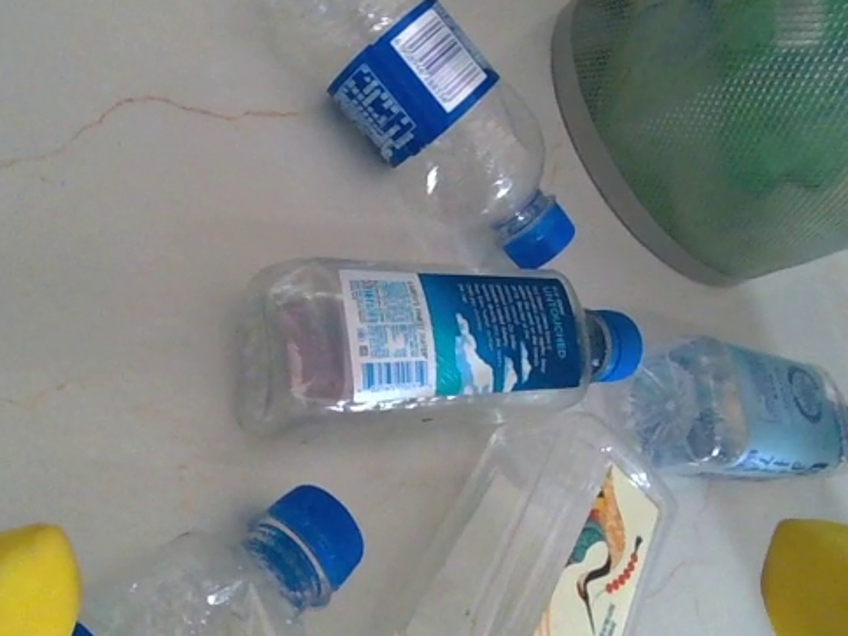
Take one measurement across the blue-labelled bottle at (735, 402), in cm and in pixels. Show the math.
Actual size ≈ 5.7 cm
Endpoints: (730, 474), (740, 347)
Apparent size = √((740 − 730)² + (474 − 347)²) = 127 px
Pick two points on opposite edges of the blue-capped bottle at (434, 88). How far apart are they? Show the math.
Actual size ≈ 5.4 cm
Endpoints: (368, 137), (481, 54)
Apparent size = √((481 − 368)² + (137 − 54)²) = 140 px
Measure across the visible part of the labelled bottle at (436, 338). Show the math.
Actual size ≈ 4.6 cm
Endpoints: (431, 268), (442, 411)
Apparent size = √((442 − 431)² + (411 − 268)²) = 143 px
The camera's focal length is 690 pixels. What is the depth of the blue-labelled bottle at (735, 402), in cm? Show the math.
Distance from the camera = focal length × actual size / apparent size = 690 × 5.7 / 127 = 31.0 cm
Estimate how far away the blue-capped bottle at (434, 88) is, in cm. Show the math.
Distance from the camera = focal length × actual size / apparent size = 690 × 5.4 / 140 = 26.6 cm
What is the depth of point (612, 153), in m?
0.366
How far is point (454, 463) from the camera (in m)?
0.265
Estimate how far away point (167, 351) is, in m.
0.219
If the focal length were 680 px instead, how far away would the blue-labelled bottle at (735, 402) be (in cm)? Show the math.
Distance from the camera = focal length × actual size / apparent size = 680 × 5.7 / 127 = 30.5 cm
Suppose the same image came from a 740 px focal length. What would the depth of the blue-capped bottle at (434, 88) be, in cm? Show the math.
Distance from the camera = focal length × actual size / apparent size = 740 × 5.4 / 140 = 28.5 cm
